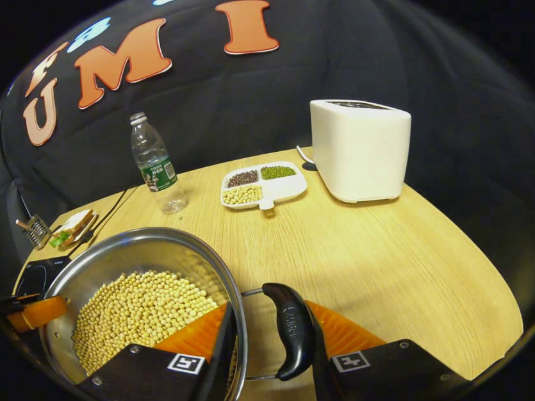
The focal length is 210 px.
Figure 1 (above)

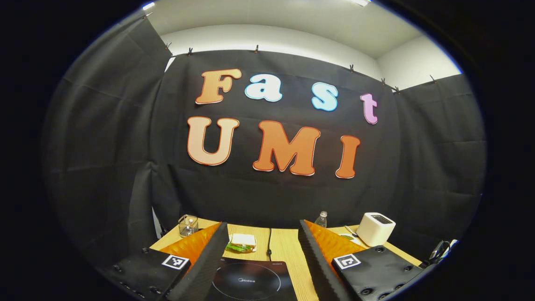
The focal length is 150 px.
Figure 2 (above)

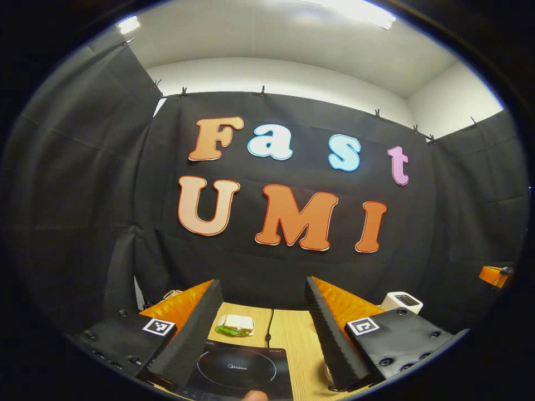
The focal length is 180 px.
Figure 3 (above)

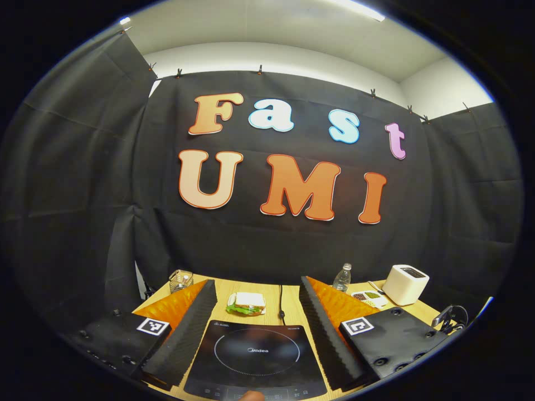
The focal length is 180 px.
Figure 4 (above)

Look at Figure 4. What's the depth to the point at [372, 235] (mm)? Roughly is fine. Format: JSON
{"answer_mm": 772}

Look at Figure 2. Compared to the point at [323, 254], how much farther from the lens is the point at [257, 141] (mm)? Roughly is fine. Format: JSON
{"answer_mm": 753}

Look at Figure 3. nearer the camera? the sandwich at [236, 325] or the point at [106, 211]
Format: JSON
{"answer": "sandwich at [236, 325]"}

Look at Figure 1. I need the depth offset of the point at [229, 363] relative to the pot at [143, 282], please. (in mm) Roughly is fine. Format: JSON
{"answer_mm": -125}

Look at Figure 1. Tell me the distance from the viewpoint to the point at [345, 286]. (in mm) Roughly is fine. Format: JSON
{"answer_mm": 176}

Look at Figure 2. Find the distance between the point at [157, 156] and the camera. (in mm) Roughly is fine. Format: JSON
{"answer_mm": 754}

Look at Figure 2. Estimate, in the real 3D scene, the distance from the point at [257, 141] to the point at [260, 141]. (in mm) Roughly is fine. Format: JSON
{"answer_mm": 23}

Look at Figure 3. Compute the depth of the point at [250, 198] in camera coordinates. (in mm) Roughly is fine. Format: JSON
{"answer_mm": 819}

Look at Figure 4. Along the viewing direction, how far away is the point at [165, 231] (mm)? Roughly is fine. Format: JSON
{"answer_mm": 818}

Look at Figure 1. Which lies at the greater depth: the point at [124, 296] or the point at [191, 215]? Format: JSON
{"answer": "point at [191, 215]"}

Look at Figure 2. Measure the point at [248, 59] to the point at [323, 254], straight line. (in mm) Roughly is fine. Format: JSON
{"answer_mm": 1106}

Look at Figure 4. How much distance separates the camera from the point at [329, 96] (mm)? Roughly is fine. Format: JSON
{"answer_mm": 792}

